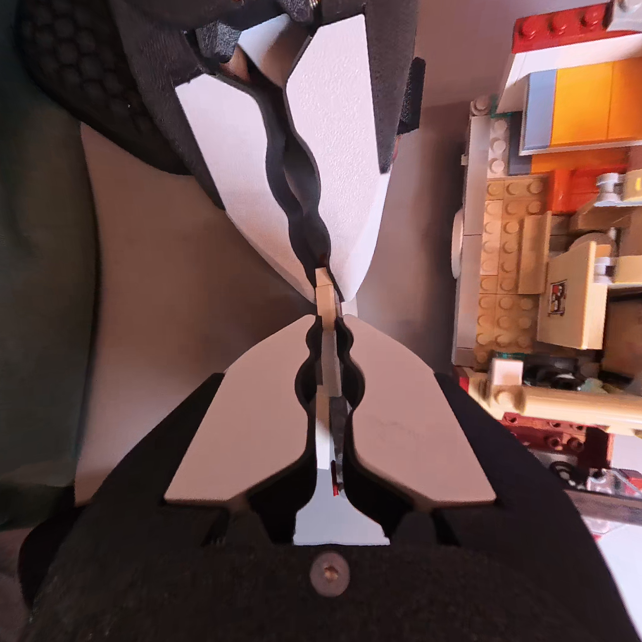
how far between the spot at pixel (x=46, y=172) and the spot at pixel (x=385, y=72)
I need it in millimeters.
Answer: Just about 227 mm.
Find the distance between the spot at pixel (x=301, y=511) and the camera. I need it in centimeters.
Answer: It's 19.3 cm away.
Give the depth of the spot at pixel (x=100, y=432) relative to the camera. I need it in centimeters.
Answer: 23.9 cm.
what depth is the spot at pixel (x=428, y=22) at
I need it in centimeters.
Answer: 17.2 cm, roughly.
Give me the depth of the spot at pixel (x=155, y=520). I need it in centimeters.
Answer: About 5.9 cm from the camera.
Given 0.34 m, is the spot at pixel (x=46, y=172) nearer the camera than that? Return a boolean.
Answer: True
